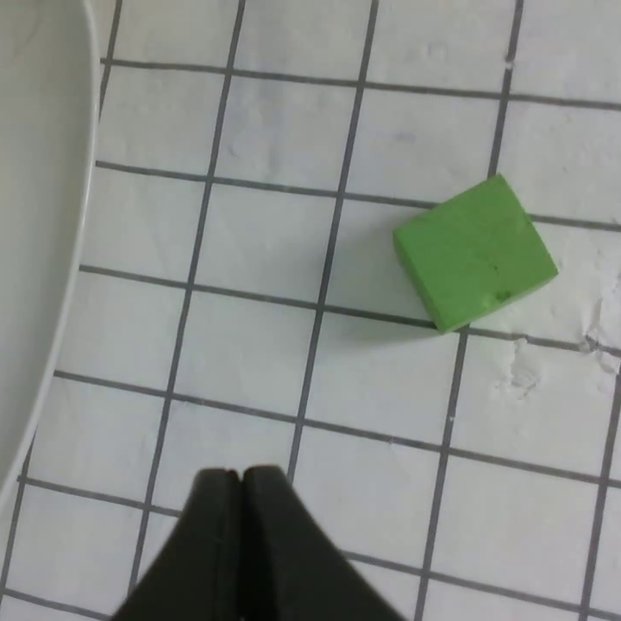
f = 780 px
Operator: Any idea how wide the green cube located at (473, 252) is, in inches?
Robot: 1.5
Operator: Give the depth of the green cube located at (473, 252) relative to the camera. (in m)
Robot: 0.229
